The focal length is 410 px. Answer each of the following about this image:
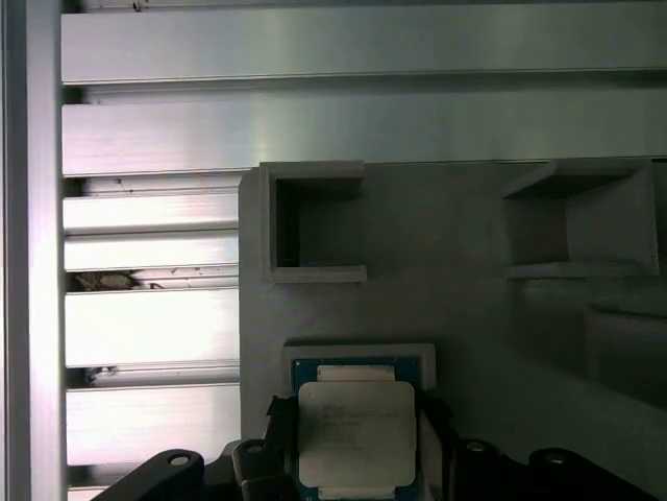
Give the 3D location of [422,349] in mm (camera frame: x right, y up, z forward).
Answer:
(33, -35, 154)

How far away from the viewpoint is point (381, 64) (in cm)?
17.7

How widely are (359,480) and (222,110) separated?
0.156 metres

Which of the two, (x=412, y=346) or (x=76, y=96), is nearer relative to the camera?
(x=412, y=346)

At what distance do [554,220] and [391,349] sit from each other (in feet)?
0.284

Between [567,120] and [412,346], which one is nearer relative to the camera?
[412,346]

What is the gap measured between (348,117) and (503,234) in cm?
8.1

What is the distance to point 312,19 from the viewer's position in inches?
6.96

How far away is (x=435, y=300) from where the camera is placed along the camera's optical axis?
16.7 cm

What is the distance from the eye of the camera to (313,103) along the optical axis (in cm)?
17.5

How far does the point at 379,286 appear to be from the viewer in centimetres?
16.7

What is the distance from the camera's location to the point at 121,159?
6.81 inches

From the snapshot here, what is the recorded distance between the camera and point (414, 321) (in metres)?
0.167

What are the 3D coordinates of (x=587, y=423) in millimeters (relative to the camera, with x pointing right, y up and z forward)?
(104, -69, 167)

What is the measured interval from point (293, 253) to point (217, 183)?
0.164 ft

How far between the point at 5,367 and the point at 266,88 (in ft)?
0.523

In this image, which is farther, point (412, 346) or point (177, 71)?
point (177, 71)

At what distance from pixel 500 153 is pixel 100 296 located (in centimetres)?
17.9

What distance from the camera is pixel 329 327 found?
0.166 meters

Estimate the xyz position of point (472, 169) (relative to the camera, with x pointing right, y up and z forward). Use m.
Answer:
(0.057, 0.035, 0.170)

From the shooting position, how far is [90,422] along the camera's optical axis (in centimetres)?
16.8
